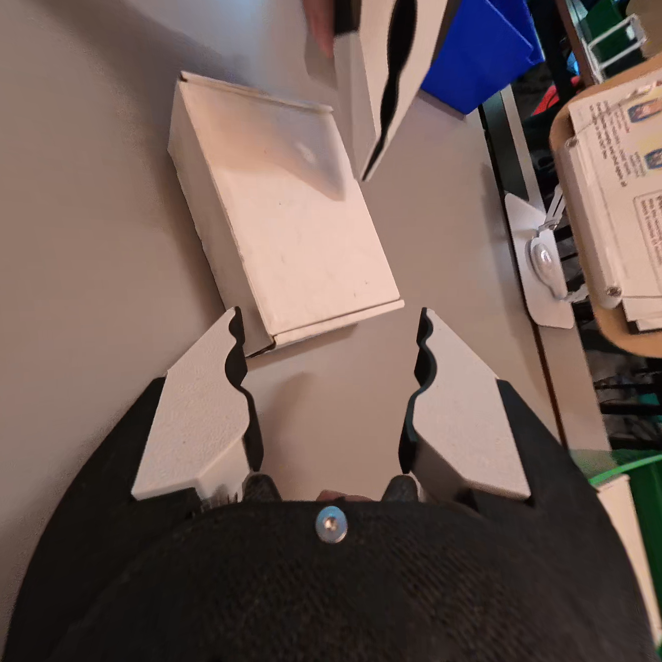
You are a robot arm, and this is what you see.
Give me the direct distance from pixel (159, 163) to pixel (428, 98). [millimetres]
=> It comes to 399 millimeters.
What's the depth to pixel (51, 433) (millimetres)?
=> About 132 millimeters.
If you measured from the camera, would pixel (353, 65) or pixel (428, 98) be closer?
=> Looks like pixel (353, 65).
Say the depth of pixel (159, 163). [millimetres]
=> Roughly 184 millimeters.
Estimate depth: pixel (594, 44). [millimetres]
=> About 1335 millimeters.
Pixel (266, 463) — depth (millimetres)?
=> About 180 millimeters from the camera.
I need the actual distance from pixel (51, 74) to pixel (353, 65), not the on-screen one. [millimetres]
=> Around 179 millimeters, point to point.
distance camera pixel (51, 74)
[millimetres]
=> It's roughly 163 millimeters from the lens.
